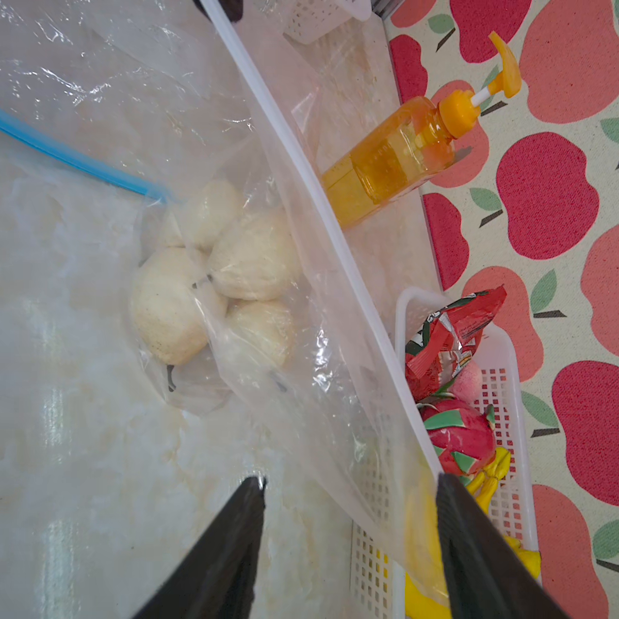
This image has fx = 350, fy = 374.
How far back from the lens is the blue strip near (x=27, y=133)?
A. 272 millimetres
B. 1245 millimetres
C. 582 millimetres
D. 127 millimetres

A.

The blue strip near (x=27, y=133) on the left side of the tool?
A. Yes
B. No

A.

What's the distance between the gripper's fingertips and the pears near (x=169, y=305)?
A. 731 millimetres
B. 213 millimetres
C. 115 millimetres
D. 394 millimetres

B.

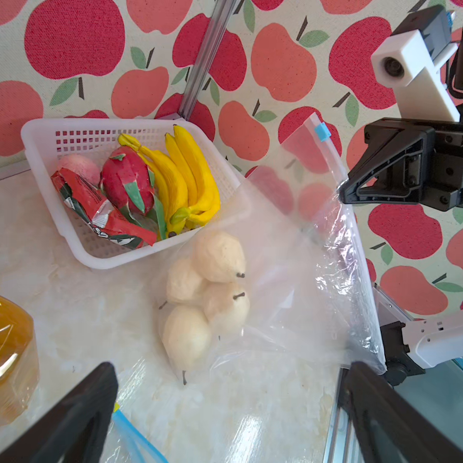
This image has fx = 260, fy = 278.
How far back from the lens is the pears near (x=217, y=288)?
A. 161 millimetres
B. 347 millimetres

B.

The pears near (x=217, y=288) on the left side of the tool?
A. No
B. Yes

B.

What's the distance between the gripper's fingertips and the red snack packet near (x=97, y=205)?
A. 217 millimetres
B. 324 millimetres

B.

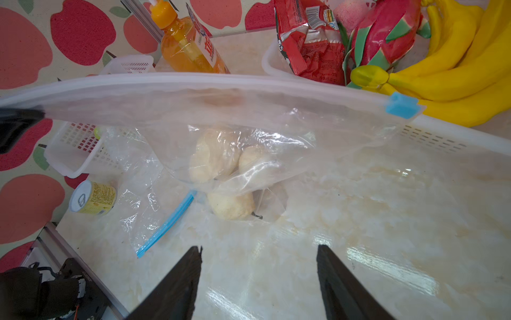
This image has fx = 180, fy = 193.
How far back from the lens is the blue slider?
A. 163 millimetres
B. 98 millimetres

B.

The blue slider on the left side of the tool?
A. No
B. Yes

A.

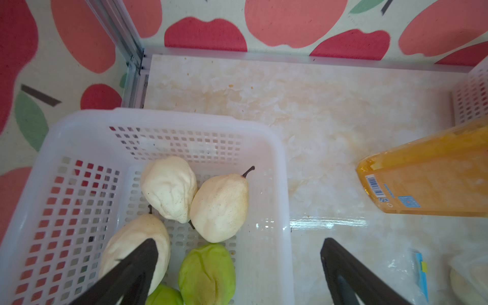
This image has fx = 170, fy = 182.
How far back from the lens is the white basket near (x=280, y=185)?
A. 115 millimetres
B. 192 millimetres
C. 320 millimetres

B.

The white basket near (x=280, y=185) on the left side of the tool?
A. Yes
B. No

B.

